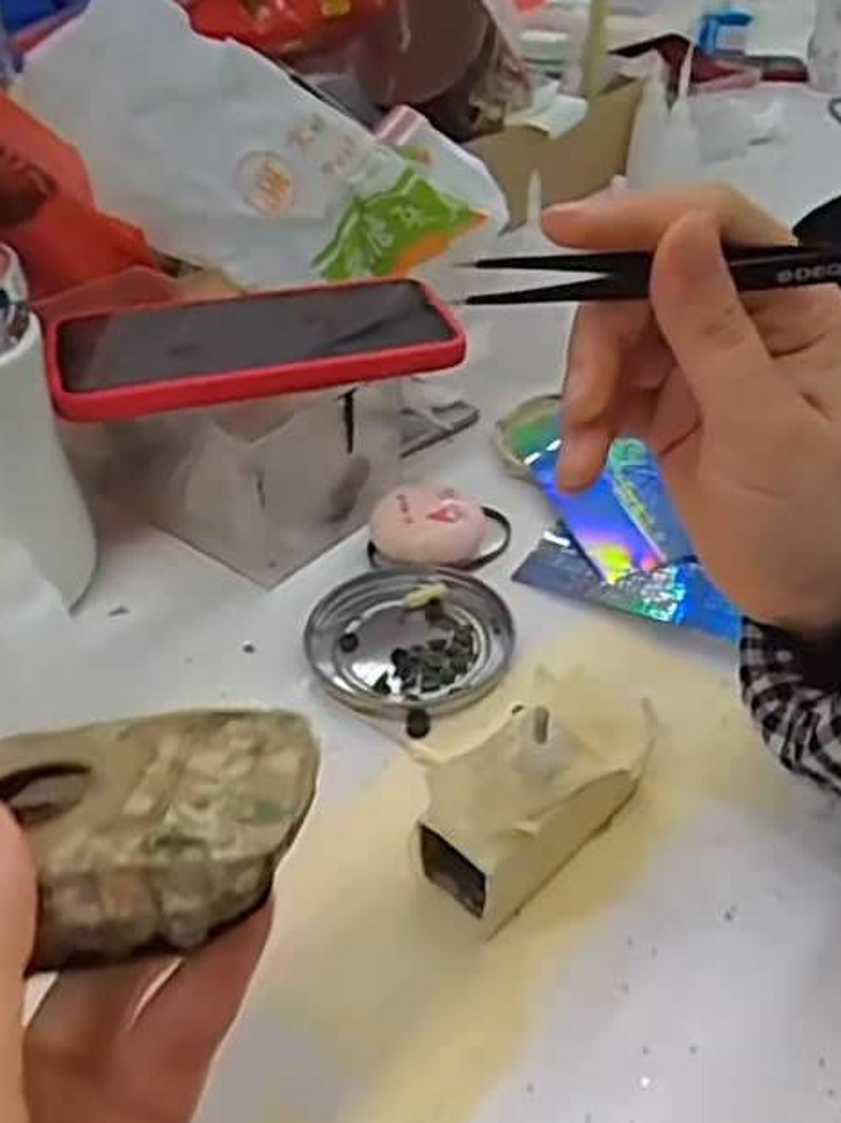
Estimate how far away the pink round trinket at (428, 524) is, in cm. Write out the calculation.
Edge pixels: (368, 524), (487, 524)
Physical size ≈ 5.2 cm
Size in the image = 487 − 368 = 119 px
Focal length ≈ 1050 px
Depth = focal length × physical size ÷ size in the image = 1050 × 5.2 ÷ 119 = 45.9 cm
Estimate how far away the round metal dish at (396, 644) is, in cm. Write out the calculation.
Edge pixels: (303, 643), (515, 643)
Physical size ≈ 8.4 cm
Size in the image = 515 − 303 = 212 px
Depth = focal length × physical size ÷ size in the image = 1050 × 8.4 ÷ 212 = 41.6 cm
